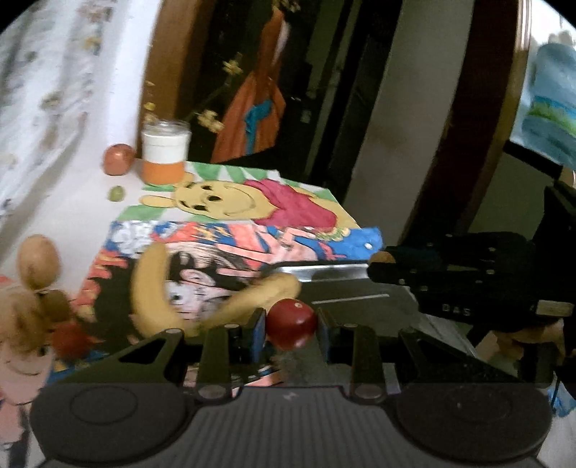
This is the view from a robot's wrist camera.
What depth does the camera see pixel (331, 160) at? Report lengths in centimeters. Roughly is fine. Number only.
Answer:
239
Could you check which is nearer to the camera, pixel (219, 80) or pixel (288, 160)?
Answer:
pixel (219, 80)
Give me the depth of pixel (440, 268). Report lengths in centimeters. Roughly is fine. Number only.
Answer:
19
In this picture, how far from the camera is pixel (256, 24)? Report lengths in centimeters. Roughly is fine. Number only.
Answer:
65
